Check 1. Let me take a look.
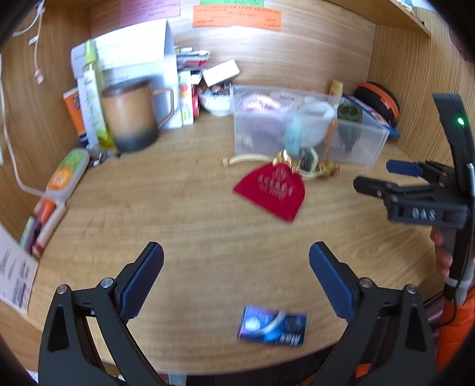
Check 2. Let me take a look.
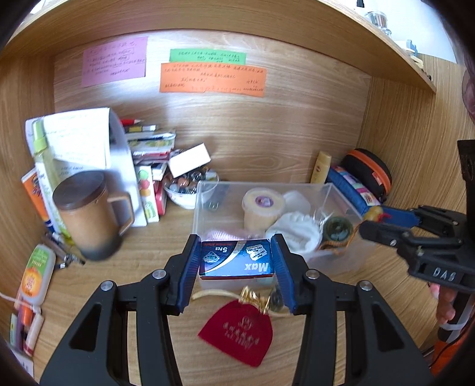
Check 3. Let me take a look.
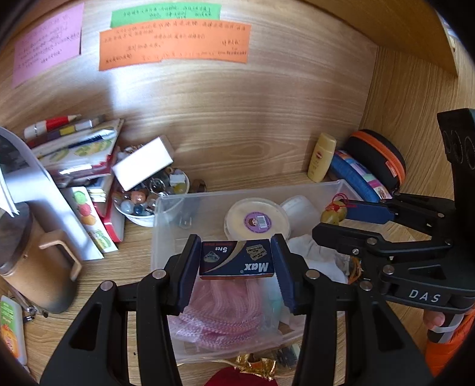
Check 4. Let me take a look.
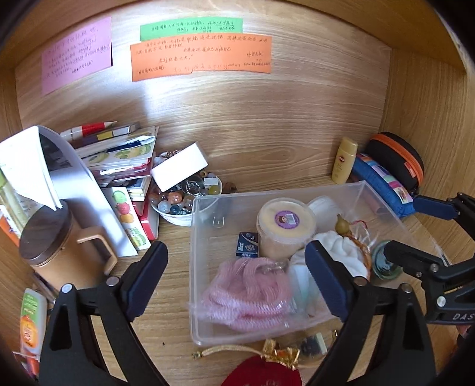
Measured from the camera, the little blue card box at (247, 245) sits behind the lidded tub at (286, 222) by 3.1 centimeters.
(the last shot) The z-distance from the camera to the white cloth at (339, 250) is 14.8 centimeters.
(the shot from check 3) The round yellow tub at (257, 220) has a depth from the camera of 18.9 centimeters.
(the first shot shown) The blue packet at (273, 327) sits 10.5 centimeters from the camera.
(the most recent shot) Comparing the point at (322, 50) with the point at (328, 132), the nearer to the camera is the point at (322, 50).
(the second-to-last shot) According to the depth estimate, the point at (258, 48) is 21.0 centimeters from the camera.
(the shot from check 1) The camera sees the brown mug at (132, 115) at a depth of 23.1 centimeters.
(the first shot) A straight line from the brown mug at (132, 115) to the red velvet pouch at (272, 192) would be 23.3 centimeters long.
